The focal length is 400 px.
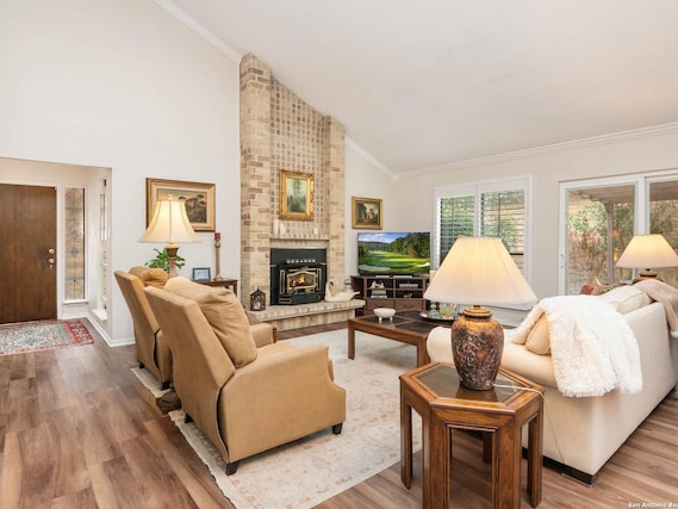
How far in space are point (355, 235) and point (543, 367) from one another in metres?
5.15

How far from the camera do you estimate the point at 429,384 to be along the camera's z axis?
1826 mm

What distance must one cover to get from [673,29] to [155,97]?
535 centimetres

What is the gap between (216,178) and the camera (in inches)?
217

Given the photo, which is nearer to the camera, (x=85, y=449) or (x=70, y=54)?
(x=85, y=449)

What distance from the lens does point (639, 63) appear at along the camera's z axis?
3.60m

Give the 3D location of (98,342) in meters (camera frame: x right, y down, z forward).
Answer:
(-2.89, 1.06, 4.85)

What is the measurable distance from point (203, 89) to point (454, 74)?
3255 mm

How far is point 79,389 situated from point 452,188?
5.64 meters

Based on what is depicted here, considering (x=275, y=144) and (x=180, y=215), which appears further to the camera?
(x=275, y=144)

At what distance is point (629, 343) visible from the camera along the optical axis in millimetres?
1974

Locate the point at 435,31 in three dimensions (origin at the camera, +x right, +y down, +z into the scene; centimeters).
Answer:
(99, -228, 405)

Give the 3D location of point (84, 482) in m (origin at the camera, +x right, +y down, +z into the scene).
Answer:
(-1.28, 1.15, 2.04)

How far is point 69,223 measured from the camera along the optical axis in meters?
6.38

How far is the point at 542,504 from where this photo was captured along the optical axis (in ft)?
5.92

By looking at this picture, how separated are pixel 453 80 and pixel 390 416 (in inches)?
150

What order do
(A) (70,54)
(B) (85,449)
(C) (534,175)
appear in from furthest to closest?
(C) (534,175)
(A) (70,54)
(B) (85,449)

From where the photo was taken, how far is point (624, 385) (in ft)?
6.12

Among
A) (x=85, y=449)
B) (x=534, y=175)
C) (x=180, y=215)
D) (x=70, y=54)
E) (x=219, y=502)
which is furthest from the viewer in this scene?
(x=534, y=175)

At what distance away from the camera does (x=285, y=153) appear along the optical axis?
6.08 metres

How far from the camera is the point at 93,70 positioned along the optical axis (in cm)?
460

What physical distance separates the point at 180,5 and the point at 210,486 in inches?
214

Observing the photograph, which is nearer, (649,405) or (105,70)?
(649,405)
